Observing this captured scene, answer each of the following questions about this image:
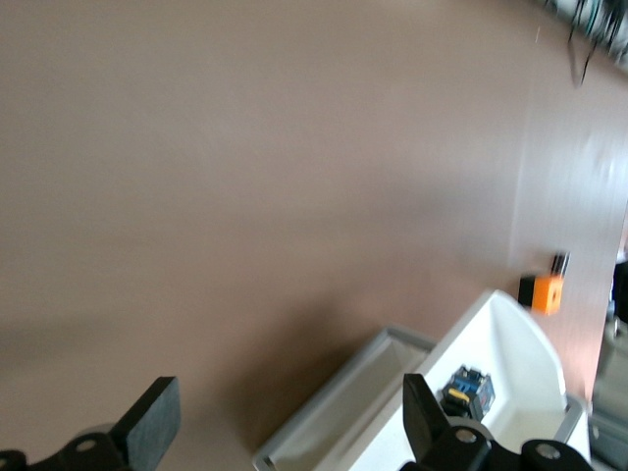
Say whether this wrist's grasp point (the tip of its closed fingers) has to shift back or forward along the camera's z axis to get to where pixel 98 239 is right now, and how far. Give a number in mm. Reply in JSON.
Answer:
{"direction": "forward", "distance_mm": 193}

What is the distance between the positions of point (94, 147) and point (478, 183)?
0.640 meters

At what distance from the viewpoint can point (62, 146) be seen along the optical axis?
1.077 feet

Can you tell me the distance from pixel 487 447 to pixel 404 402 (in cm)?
4.7

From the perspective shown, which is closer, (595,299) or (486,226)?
(486,226)

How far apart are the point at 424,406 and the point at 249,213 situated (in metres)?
0.356

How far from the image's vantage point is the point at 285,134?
459mm

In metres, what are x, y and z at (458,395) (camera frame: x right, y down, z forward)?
(0.154, 0.169, 0.410)

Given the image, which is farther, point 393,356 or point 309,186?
point 393,356

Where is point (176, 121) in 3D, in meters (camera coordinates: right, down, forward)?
(-0.142, -0.120, 0.382)

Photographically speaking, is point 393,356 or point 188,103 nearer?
point 188,103

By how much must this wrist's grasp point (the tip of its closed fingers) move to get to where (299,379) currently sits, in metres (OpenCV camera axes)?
(-0.014, 0.134, 0.369)

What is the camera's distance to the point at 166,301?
40.5 cm

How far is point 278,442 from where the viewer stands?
0.500 meters

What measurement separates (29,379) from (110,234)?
147 mm

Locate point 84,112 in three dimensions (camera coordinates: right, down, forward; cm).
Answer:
(-20.6, -11.3, 33.4)

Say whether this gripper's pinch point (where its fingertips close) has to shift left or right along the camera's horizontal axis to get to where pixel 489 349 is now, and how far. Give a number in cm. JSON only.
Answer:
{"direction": "right", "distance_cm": 21.5}

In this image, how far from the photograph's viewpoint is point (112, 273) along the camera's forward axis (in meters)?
0.369

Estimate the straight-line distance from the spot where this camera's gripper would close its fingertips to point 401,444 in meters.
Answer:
0.261

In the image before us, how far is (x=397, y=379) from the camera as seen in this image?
510mm

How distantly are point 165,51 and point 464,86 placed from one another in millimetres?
504

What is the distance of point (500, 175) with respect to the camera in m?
0.775

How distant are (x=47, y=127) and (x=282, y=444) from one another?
17.56 inches

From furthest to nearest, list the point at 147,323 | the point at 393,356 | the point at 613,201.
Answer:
the point at 613,201 → the point at 393,356 → the point at 147,323

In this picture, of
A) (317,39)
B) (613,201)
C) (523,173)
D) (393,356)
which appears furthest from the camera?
(613,201)

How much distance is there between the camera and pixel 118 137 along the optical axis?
35.3 cm

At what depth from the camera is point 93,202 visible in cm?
34.9
